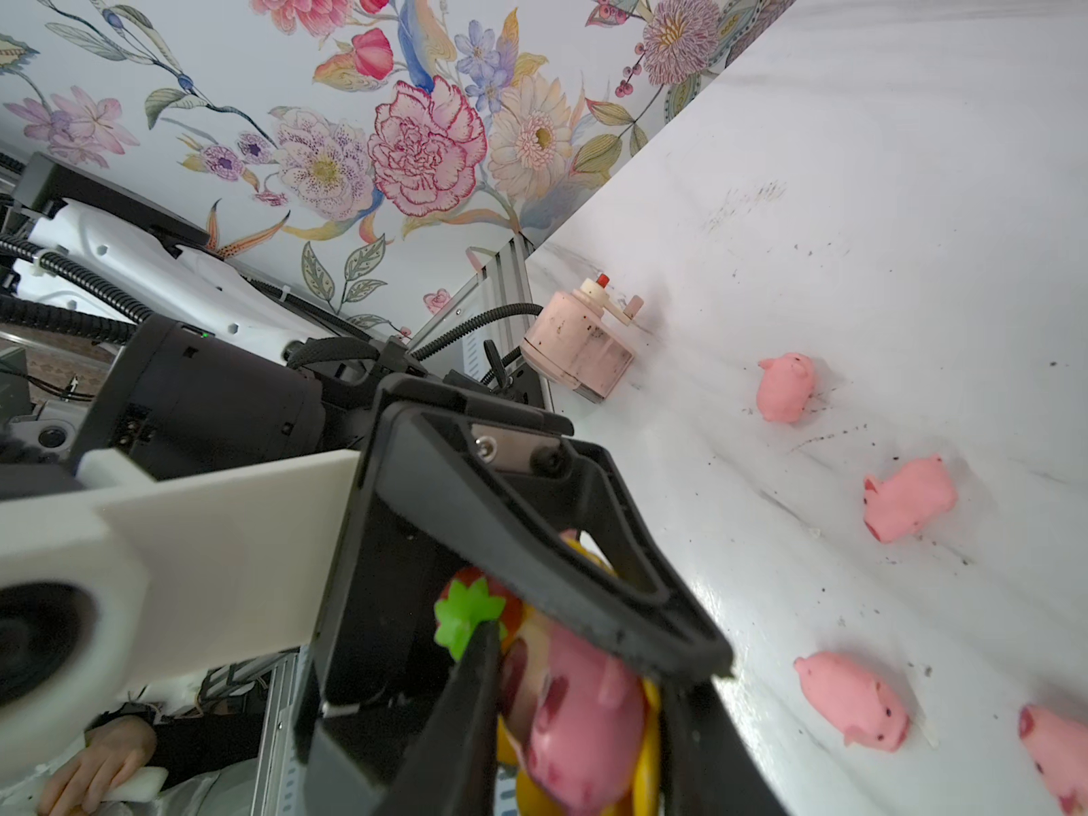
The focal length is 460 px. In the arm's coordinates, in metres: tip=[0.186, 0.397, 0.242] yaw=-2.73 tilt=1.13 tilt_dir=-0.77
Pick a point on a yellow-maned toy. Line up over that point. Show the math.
Yellow-maned toy: at (651, 749)
Spot straight below the gripper: (822, 657)
Gap right in the image ≈ 0.021 m (measured in the arm's xy plane; from this camera angle, the point appears left of the landing spot)
Gap up in the image ≈ -0.015 m
Image right, in the arm's axes = (cos(yaw), sin(yaw)) = (cos(-2.73), sin(-2.73)) = (-0.916, -0.400)
Image up, in the arm's axes = (-sin(yaw), cos(yaw)) = (0.400, -0.916)
Move = gap right × image right + gap up × image up = 0.021 × (-0.916, -0.400) + (-0.015) × (0.400, -0.916) = (-0.025, 0.005) m
New position = tip + move = (0.186, 0.397) + (-0.025, 0.005) = (0.161, 0.402) m
Length of the move = √((-0.025)² + 0.005²) = 0.025 m
Lined up already (within 0.02 m)? 0.025 ≥ 0.02, so no
